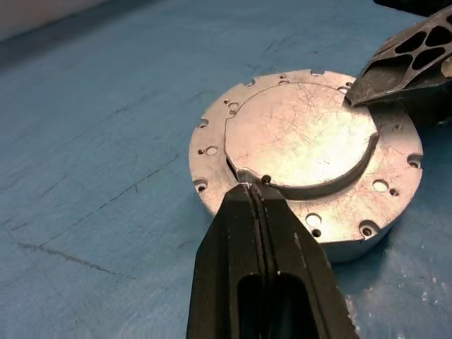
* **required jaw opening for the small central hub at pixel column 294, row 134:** 6.1 centimeters.
